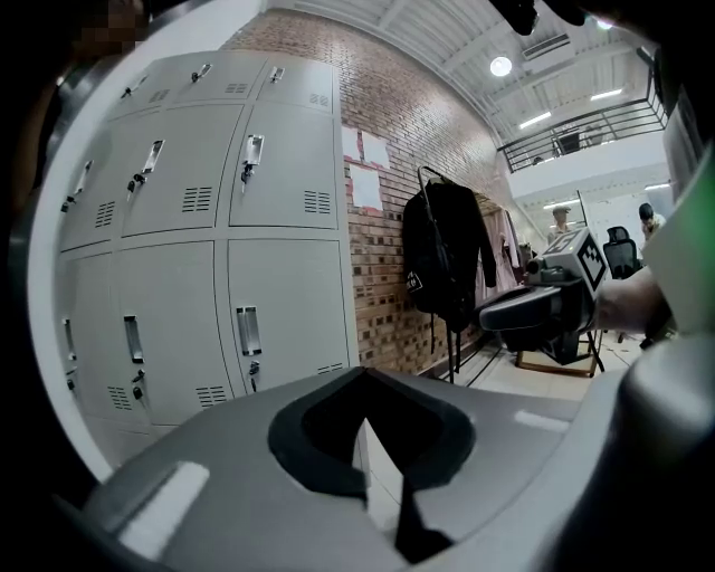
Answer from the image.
**How do the surface at (387, 321) and the dark jacket @ (442, 257) compare, which is closer to the camera? Use a full sentence.**
In the comparison between the surface at (387, 321) and the dark jacket @ (442, 257), the closer to the camera is the dark jacket @ (442, 257).

**From the camera, how far is the surface at (304, 364)? Use a full sentence.**
Relative to the camera, the surface at (304, 364) sits at a depth of 36.8 centimetres.

**hey which is further back, the surface at (223, 246) or the surface at (299, 372)
Use a full sentence.**
Of the surface at (223, 246) and the surface at (299, 372), the one sitting further away is the surface at (299, 372).

**Say how far the dark jacket @ (442, 257) is from the lockers @ (223, 222). Use a full sentence.**
As the crow flies, the dark jacket @ (442, 257) to the lockers @ (223, 222) is 82.2 centimetres.

**Is the separation between the surface at (230, 248) and the camera under 60 centimetres? Reply YES or NO.**
YES

